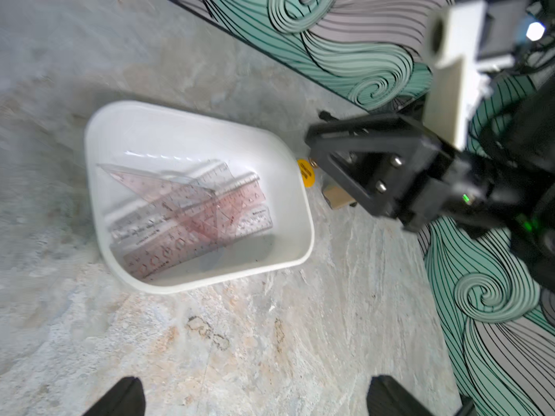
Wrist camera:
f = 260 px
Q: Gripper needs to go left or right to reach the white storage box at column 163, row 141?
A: Left, no doubt.
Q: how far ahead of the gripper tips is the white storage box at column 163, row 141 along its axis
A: Estimated 242 mm.
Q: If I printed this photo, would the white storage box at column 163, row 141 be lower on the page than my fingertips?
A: No.
